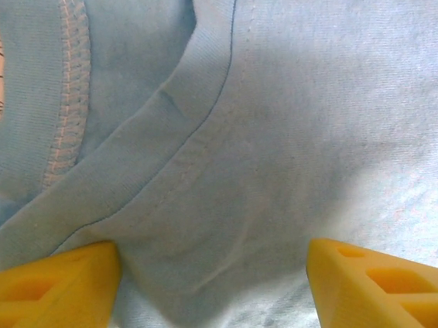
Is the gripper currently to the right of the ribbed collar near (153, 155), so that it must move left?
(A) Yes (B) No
A

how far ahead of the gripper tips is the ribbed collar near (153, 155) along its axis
0.9 cm

